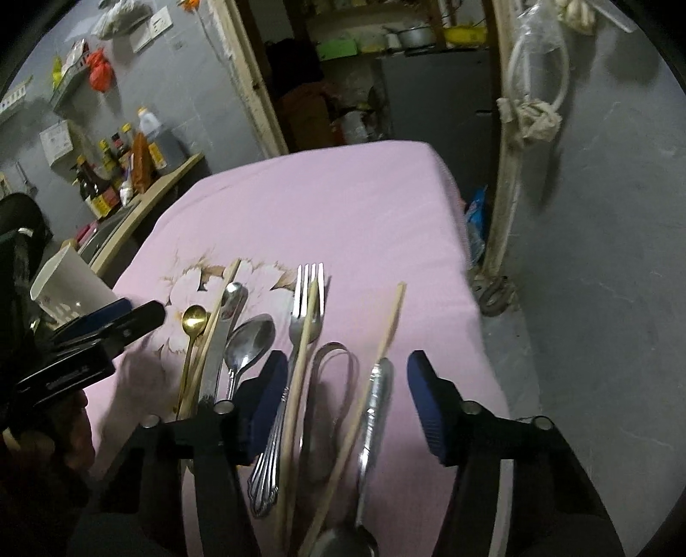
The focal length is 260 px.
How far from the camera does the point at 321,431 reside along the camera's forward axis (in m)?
0.134

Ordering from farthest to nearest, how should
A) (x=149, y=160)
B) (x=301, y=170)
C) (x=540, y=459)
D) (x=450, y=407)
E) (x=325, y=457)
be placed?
(x=149, y=160), (x=301, y=170), (x=325, y=457), (x=450, y=407), (x=540, y=459)

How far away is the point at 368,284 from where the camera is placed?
0.661ft

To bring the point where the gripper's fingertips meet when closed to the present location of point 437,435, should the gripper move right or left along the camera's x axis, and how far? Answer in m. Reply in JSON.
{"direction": "right", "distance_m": 0.029}

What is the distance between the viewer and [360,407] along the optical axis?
0.451 feet

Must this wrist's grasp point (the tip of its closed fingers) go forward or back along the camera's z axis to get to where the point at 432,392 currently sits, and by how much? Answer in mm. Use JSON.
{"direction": "back", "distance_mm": 44}

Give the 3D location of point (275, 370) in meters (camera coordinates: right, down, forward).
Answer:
(-0.027, 0.032, 0.099)

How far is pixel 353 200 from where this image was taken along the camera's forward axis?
275 millimetres

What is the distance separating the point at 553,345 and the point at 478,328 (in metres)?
0.748

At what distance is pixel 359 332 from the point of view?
176mm

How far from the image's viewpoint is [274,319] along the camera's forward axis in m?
0.199

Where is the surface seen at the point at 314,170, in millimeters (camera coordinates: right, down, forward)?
(-44, -167, 342)

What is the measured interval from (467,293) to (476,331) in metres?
0.032

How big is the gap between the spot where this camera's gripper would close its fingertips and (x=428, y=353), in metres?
0.057

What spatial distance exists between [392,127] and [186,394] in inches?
41.96

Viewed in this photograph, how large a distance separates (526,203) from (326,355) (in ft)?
2.789

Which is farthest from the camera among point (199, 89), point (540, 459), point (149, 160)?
point (149, 160)

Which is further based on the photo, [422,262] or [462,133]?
[462,133]

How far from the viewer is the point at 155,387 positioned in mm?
171

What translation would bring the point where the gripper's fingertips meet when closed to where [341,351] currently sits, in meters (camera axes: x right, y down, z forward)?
(-0.003, 0.004, 0.039)

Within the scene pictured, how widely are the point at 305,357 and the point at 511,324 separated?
967 millimetres

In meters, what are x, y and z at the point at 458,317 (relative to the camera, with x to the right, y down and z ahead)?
(0.077, 0.019, 0.167)

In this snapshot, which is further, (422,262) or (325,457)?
(422,262)

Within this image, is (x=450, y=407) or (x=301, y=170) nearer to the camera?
(x=450, y=407)

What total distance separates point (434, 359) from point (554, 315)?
0.767 metres

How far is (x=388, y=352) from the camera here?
6.33 inches

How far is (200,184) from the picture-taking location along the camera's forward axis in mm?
441
